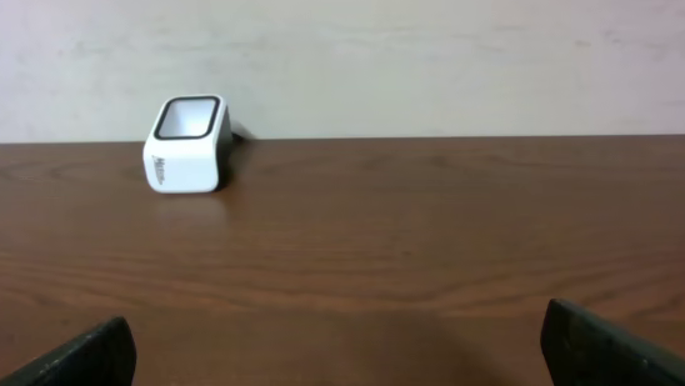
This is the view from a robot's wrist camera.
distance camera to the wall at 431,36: 0.531 m.
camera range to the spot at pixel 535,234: 0.401 m.
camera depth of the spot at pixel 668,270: 0.351 m.
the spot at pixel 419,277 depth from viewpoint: 0.352 m.
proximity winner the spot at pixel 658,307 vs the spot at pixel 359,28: The spot at pixel 658,307.
